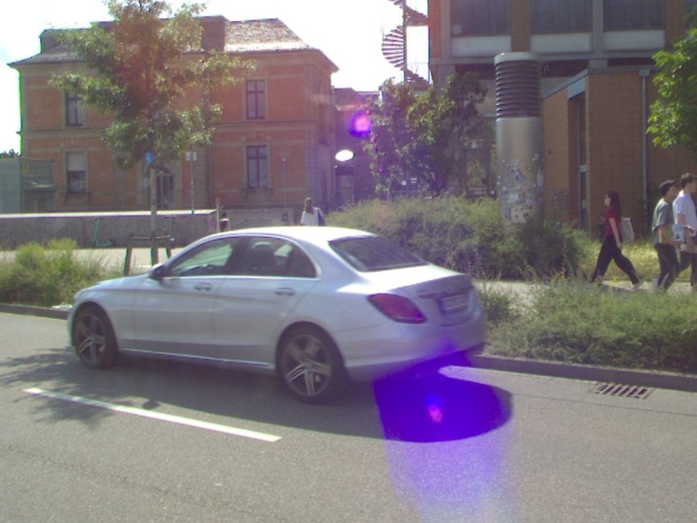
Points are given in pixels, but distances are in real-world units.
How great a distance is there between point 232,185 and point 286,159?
8233 mm

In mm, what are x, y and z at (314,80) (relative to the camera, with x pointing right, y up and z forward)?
(-2139, 11095, 45619)

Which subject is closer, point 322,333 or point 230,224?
point 322,333

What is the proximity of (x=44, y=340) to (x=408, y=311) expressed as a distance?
19.3 feet

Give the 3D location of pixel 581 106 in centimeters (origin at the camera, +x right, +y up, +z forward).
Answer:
(754, 479, 2282)

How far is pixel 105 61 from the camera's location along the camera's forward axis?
11.3 m

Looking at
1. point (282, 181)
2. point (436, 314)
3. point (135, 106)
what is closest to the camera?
point (436, 314)

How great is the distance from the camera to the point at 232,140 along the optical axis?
46.8 metres

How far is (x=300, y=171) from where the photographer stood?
46.2 metres

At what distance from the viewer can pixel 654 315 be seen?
7.00 meters

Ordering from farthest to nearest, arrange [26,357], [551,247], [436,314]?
[551,247] > [26,357] > [436,314]

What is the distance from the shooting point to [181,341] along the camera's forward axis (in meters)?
7.02

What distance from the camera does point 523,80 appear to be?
1405cm

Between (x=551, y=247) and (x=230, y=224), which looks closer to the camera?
(x=551, y=247)

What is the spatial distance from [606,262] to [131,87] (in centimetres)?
821

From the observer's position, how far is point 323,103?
1914 inches

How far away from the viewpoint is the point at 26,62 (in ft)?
158

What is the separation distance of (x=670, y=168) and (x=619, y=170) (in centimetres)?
138

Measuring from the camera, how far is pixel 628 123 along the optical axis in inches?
794

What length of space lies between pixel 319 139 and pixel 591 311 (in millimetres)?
40690

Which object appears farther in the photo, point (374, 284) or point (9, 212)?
point (9, 212)

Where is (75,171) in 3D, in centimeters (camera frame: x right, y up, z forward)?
(-1976, 633, 5366)

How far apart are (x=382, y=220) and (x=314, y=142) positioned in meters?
29.6
